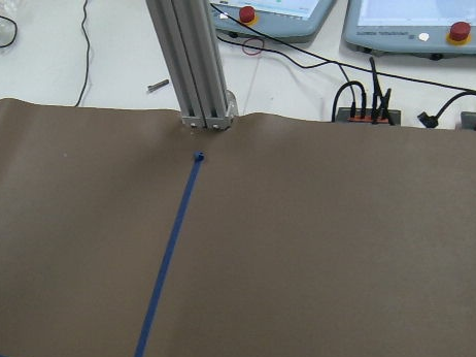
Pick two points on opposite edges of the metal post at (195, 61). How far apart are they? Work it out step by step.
Real size ~ 6.7 cm
Edge pixels: (168, 70), (219, 54)
Apparent size = sqrt((219 - 168)**2 + (70 - 54)**2) = 53 px
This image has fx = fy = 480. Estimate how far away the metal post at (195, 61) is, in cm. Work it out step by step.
Distance = focal length * real size / apparent size = 480 * 6.7 / 53 = 60.7 cm
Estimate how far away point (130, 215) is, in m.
0.641
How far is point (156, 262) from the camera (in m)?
0.597
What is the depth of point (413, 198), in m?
0.561
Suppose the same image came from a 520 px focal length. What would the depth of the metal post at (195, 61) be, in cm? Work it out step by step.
Distance = focal length * real size / apparent size = 520 * 6.7 / 53 = 65.7 cm
